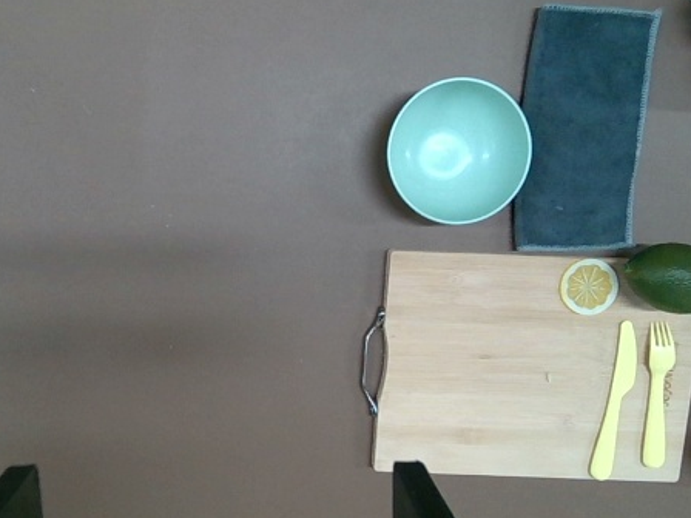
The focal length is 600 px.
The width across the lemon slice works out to 0.058 m.
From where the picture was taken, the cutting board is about 0.615 m away.
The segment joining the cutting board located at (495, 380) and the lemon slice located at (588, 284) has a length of 0.134 m.
